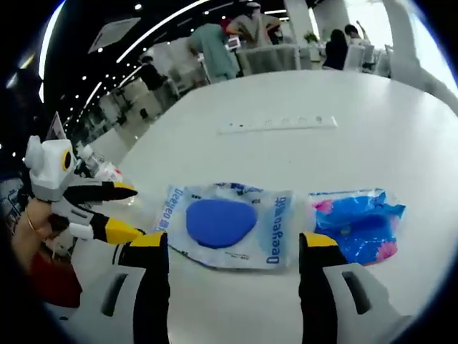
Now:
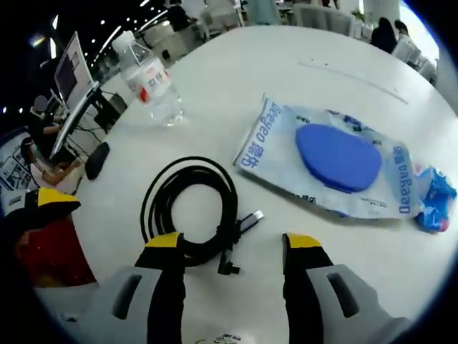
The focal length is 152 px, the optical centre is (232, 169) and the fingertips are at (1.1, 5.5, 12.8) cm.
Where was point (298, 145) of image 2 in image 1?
[186, 219]
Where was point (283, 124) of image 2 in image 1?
[181, 203]
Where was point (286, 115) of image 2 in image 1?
[185, 196]
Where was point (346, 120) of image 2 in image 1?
[232, 187]
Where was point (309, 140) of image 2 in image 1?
[194, 215]
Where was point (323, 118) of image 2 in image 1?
[211, 192]
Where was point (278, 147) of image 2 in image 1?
[176, 221]
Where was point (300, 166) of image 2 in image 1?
[186, 233]
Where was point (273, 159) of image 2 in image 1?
[172, 229]
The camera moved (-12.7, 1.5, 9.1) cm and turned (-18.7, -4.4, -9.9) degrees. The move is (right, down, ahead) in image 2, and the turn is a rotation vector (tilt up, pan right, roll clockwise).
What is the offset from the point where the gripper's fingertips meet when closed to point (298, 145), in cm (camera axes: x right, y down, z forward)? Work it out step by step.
Same point in image 1: (186, 219)
Lens distortion: too large to triangulate
Depth by eye ~ 14.6 cm
Right of the camera ~ 6.8 cm
Down from the camera ~ -2.4 cm
Offset = (right, down, depth) - fingertips = (6.8, -2.4, 14.6) - (1.1, 5.5, 12.8) = (5.7, -7.9, 1.8) cm
Between the fingers? no
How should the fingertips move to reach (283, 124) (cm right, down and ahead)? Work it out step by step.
Same point in image 1: (181, 203)
Lens distortion: too large to triangulate
Depth by eye ~ 16.4 cm
Right of the camera ~ 5.9 cm
Down from the camera ~ -5.2 cm
Offset = (right, down, depth) - fingertips = (5.9, -5.2, 16.4) - (1.1, 5.5, 12.8) = (4.8, -10.7, 3.6) cm
Between the fingers? no
